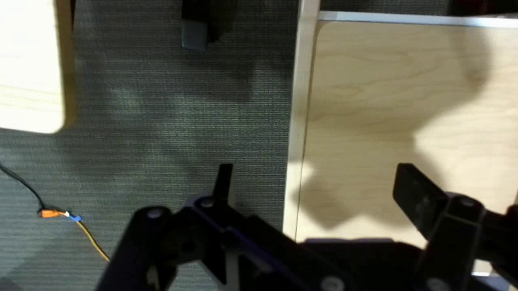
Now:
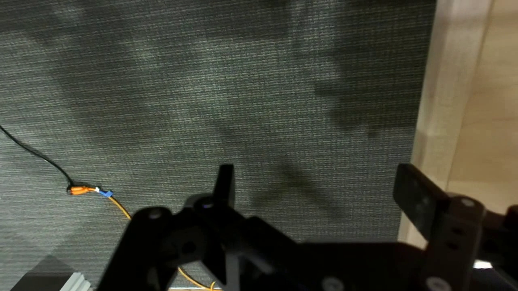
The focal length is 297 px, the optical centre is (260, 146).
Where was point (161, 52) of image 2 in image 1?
[145, 101]
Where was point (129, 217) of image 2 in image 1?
[94, 241]
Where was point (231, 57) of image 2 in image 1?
[202, 112]
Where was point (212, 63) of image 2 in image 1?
[186, 115]
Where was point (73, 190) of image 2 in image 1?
[43, 213]
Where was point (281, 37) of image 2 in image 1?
[243, 101]
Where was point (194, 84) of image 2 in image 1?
[169, 130]
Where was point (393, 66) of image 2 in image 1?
hidden
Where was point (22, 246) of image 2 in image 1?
out of view
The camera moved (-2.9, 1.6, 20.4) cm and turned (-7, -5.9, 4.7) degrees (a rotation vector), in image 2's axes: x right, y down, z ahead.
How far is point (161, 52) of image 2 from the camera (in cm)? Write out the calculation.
Same point in image 1: (145, 101)
Lens distortion: small
With the camera's turn undone = (145, 101) rotated by (7, 5.9, -4.7) degrees = (172, 74)
Shift in y = 74 - 52 = 22 px
Pixels from centre = 74 - 146 = -72 px
Depth = (focal length * move down - pixels from centre * move ahead) / shift = (297 * 1.6 - (-72) * 20.4) / 22 = (475.2 - (-1468.8)) / 22 = 1944 / 22 = 88.4 cm
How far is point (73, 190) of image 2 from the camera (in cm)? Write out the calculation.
Same point in image 1: (43, 213)
Lens distortion: small
With the camera's turn undone = (43, 213) rotated by (7, 5.9, -4.7) degrees = (95, 187)
Shift in x = 95 - 73 = 22 px
Pixels from centre = 95 - 260 = -165 px
Depth = (focal length * move right - pixels from centre * move ahead) / shift = (297 * (-2.9) - (-165) * 20.4) / 22 = (-861.3 - (-3366)) / 22 = 2504.7 / 22 = 113.8 cm
